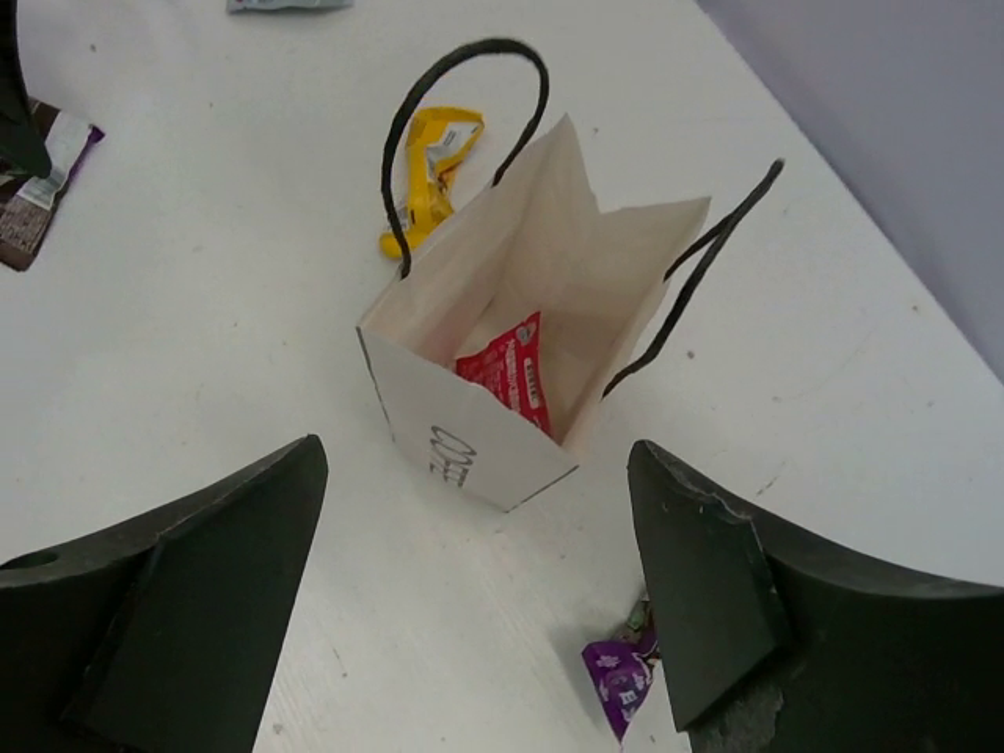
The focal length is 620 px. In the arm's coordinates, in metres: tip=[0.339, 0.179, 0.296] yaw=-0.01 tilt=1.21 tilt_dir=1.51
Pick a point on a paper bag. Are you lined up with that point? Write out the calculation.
Paper bag: at (472, 411)
Spot straight below the gripper: (440, 540)
Offset right in the picture ≈ 0.006 m
Offset up in the picture ≈ 0.037 m
Picture right, in the arm's axes = (cos(yaw), sin(yaw)) = (cos(-0.01), sin(-0.01)) = (1.000, -0.010)
Picture up, in the arm's axes = (-sin(yaw), cos(yaw)) = (0.010, 1.000)
Move = offset right × picture right + offset up × picture up = 0.006 × (1.000, -0.010) + 0.037 × (0.010, 1.000) = (0.006, 0.037) m
Goal = tip + move = (0.339, 0.179) + (0.006, 0.037) = (0.345, 0.216) m
Distance to move = √(0.006² + 0.037²) = 0.037 m
Lined up (within 0.02 m)? 0.037 ≥ 0.02, so no
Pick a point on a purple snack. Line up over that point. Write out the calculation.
Purple snack: at (620, 680)
Spot straight below the gripper: (440, 540)
Offset right in the picture ≈ 0.108 m
Offset up in the picture ≈ -0.082 m
Picture right, in the arm's axes = (cos(yaw), sin(yaw)) = (cos(-0.01), sin(-0.01)) = (1.000, -0.010)
Picture up, in the arm's axes = (-sin(yaw), cos(yaw)) = (0.010, 1.000)
Move = offset right × picture right + offset up × picture up = 0.108 × (1.000, -0.010) + (-0.082) × (0.010, 1.000) = (0.107, -0.083) m
Goal = tip + move = (0.339, 0.179) + (0.107, -0.083) = (0.446, 0.096) m
Distance to move = √(0.107² + (-0.083)²) = 0.135 m
Lined up to begin with (within 0.02 m)? 0.135 ≥ 0.02, so no
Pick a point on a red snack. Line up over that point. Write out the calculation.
Red snack: at (510, 372)
Spot straight below the gripper: (440, 540)
Offset right in the picture ≈ 0.038 m
Offset up in the picture ≈ 0.099 m
Picture right, in the arm's axes = (cos(yaw), sin(yaw)) = (cos(-0.01), sin(-0.01)) = (1.000, -0.010)
Picture up, in the arm's axes = (-sin(yaw), cos(yaw)) = (0.010, 1.000)
Move = offset right × picture right + offset up × picture up = 0.038 × (1.000, -0.010) + 0.099 × (0.010, 1.000) = (0.039, 0.099) m
Goal = tip + move = (0.339, 0.179) + (0.039, 0.099) = (0.378, 0.278) m
Distance to move = √(0.039² + 0.099²) = 0.106 m
Lined up to begin with (within 0.02 m)? 0.106 ≥ 0.02, so no
